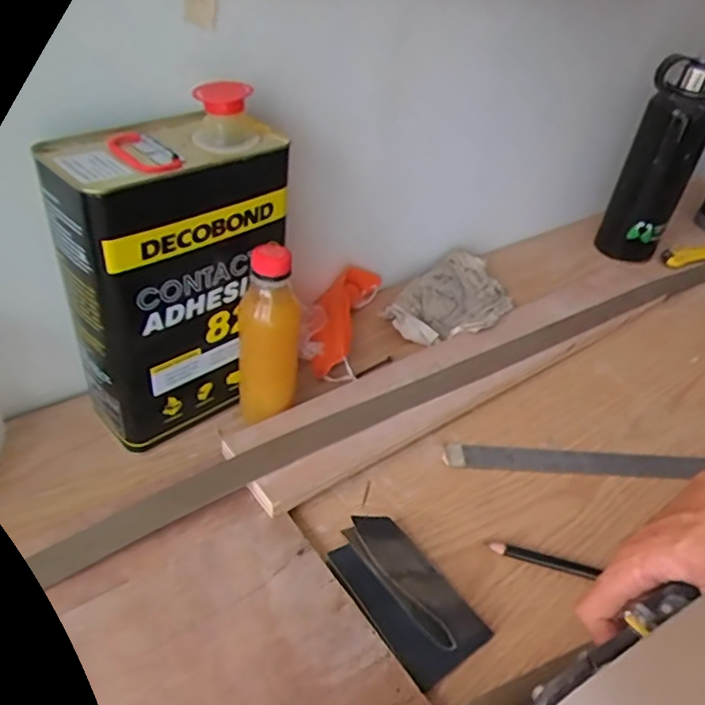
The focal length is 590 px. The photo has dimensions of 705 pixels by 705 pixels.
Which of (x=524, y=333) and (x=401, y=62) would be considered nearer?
(x=401, y=62)

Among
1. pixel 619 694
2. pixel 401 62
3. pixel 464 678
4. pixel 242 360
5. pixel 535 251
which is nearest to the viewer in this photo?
pixel 619 694

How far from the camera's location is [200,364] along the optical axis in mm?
494

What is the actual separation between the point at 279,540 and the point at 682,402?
46.4 cm

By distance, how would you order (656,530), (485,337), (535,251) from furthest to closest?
(535,251), (485,337), (656,530)

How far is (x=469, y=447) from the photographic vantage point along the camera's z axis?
55.7cm

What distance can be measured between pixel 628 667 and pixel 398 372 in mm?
337

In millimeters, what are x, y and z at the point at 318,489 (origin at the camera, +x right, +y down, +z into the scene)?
(-27, 111, 480)

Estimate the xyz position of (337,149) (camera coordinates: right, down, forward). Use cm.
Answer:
(-1.4, -19.9, 57.8)

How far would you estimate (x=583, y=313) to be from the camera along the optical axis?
28.24 inches

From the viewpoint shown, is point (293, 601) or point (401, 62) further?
point (401, 62)

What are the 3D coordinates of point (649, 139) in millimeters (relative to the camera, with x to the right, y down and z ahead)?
(403, -289, 803)

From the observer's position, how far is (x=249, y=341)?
19.71 inches

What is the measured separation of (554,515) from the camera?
503mm

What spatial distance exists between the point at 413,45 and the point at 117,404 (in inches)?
16.92

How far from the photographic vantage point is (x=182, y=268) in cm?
42.9

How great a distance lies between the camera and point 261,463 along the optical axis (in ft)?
1.56

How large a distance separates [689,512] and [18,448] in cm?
50.9

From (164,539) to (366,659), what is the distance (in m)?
0.17

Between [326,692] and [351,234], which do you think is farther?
[351,234]

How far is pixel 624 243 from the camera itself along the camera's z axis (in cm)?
86.3

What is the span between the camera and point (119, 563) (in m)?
0.42

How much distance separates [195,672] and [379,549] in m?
0.14
